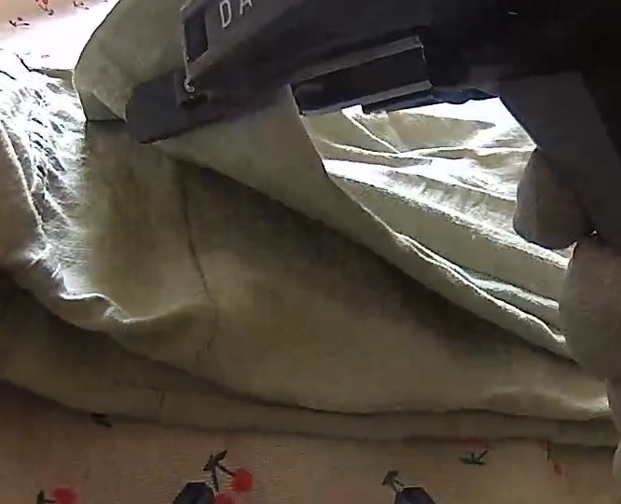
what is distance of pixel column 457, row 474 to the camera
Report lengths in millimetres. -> approx. 166 mm
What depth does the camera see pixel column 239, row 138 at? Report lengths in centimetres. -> approx. 17.8 cm
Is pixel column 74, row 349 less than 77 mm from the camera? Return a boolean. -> false
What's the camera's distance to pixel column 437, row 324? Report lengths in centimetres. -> approx. 18.6 cm
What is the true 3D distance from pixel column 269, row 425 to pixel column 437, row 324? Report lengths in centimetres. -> approx. 5.4 cm
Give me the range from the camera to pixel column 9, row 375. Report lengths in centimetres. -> approx. 15.0 cm
